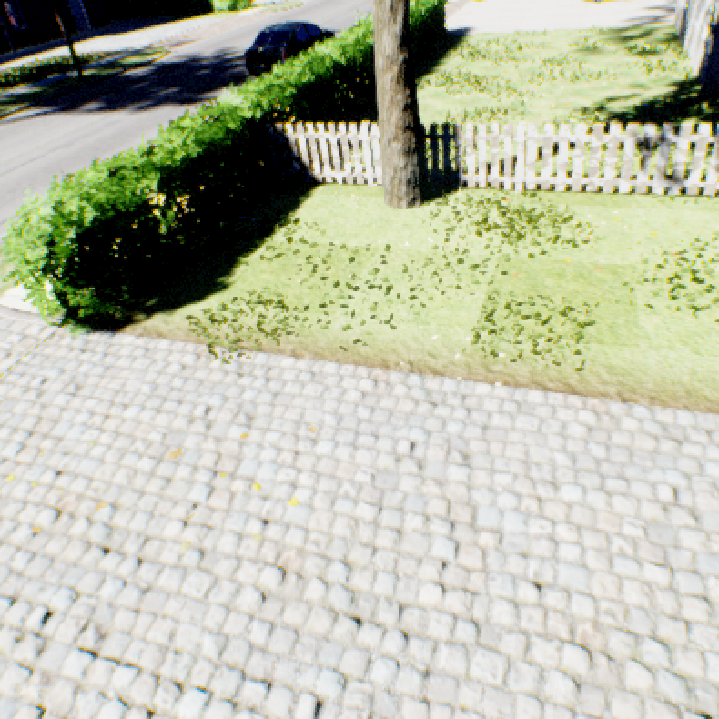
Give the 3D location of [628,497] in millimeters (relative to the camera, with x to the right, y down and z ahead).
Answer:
(2487, 1240, 5400)

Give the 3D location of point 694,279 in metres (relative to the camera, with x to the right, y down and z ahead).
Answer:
(4.67, -1.13, 7.80)

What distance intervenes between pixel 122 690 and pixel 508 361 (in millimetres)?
4911

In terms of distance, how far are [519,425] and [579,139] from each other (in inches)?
241

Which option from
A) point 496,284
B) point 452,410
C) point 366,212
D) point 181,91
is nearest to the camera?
point 452,410

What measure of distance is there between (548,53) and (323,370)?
58.4 ft

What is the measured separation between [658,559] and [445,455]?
6.80 feet

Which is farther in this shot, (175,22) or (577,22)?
(175,22)

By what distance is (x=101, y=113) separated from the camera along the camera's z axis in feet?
63.2

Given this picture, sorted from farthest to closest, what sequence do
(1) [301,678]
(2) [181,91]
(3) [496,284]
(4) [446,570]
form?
(2) [181,91]
(3) [496,284]
(4) [446,570]
(1) [301,678]

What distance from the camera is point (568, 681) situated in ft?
14.3

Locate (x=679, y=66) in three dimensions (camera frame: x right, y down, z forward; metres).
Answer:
(9.72, -8.88, 16.30)

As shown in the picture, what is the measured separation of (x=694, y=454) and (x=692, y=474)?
26cm

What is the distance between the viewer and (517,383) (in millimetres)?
6738

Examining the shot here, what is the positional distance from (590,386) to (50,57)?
35.0m

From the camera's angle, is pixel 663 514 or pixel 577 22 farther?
pixel 577 22

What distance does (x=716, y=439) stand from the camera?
5755mm

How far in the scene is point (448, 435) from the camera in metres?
6.26

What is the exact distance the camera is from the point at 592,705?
4221 mm

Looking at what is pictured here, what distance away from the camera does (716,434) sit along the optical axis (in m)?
5.81

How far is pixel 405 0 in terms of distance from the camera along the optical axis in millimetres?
8626

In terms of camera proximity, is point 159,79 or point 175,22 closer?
point 159,79

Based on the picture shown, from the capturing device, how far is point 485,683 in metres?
4.43
